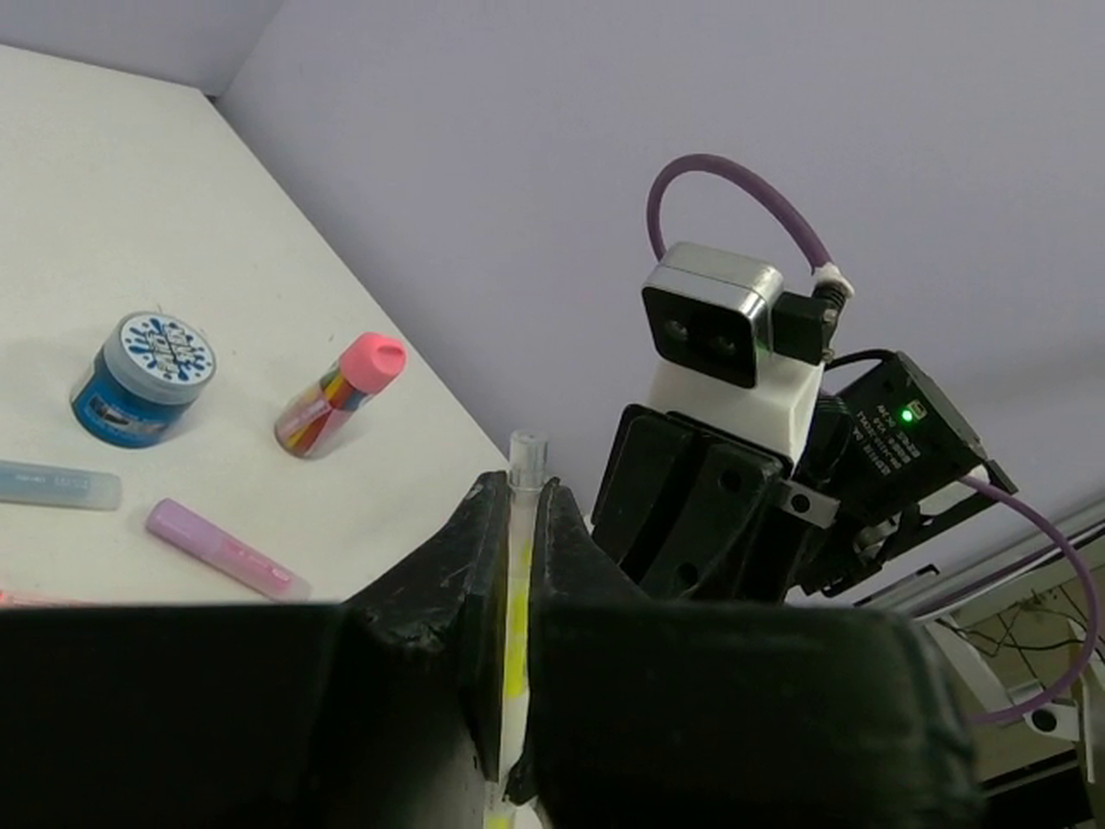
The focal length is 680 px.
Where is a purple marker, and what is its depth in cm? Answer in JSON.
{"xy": [170, 522], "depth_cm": 42.6}
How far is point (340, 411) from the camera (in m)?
0.538
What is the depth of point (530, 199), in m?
0.771
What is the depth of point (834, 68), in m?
0.648
